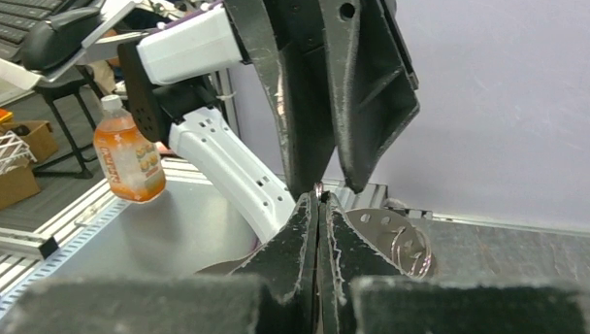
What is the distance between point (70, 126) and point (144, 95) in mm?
2874

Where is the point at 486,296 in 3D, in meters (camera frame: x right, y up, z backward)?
(0.015, -0.010, -0.031)

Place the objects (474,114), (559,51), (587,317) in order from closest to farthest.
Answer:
(587,317)
(559,51)
(474,114)

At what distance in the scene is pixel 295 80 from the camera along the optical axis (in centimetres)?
20.2

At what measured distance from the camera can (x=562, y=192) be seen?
0.669 metres

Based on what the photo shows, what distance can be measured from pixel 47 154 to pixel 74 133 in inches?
9.60

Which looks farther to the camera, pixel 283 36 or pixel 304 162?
pixel 283 36

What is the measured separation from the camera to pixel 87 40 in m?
0.464

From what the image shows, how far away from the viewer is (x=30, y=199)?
238.5 centimetres

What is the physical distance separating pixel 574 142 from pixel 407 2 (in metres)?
0.340

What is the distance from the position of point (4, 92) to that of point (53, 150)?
129.4 cm

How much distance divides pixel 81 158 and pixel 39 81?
7.880 feet

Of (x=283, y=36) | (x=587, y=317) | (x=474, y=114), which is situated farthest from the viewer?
(x=474, y=114)

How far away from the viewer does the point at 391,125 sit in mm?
208

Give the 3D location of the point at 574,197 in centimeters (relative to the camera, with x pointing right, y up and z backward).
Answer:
(46.7, -5.1, -66.5)

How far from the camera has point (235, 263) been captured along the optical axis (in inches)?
25.63

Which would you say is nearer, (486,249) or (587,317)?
(587,317)

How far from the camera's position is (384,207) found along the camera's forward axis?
2.470 feet

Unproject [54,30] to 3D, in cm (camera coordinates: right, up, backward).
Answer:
(-25.5, 14.6, -45.9)

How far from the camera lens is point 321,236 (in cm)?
10.3

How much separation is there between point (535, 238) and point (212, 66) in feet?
1.747

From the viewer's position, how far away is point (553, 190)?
2.205 feet

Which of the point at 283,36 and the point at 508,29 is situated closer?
the point at 283,36
